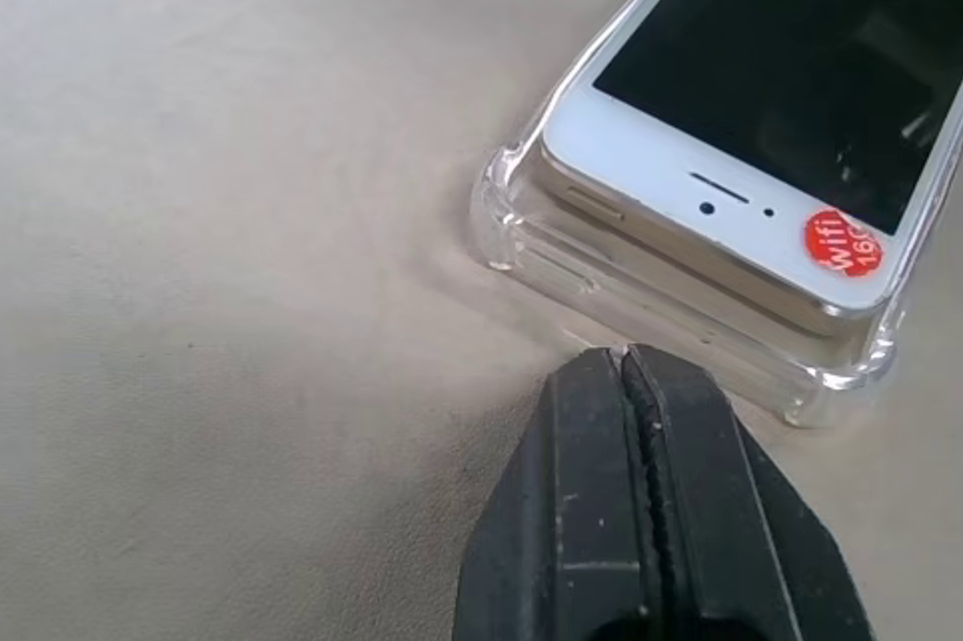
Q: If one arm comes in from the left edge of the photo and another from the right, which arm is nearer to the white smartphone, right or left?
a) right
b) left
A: a
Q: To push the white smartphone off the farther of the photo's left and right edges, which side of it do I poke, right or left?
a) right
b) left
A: a
